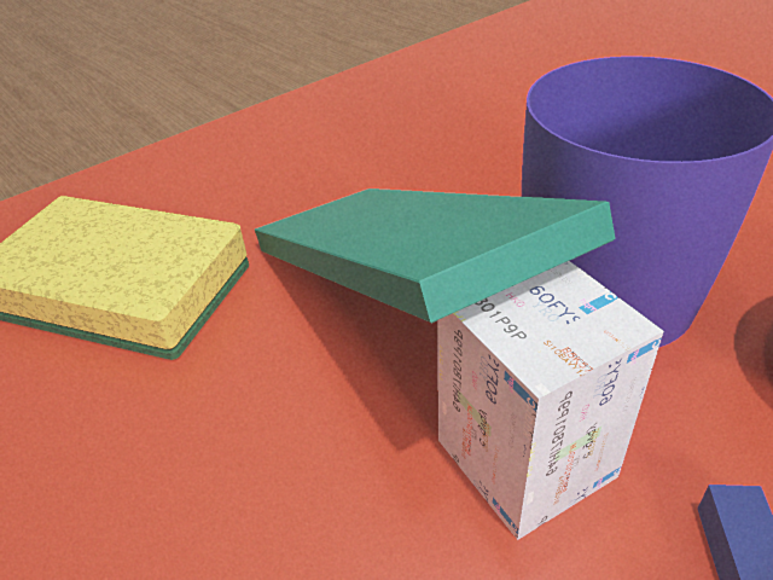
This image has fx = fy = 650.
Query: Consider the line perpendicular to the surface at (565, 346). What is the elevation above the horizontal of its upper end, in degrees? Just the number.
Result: 90
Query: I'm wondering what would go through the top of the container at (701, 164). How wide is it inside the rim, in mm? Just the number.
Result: 88
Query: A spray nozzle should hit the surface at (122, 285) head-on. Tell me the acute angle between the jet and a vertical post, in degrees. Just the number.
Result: 0
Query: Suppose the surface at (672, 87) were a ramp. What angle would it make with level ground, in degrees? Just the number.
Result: 89
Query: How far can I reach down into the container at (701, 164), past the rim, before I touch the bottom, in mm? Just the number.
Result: 93
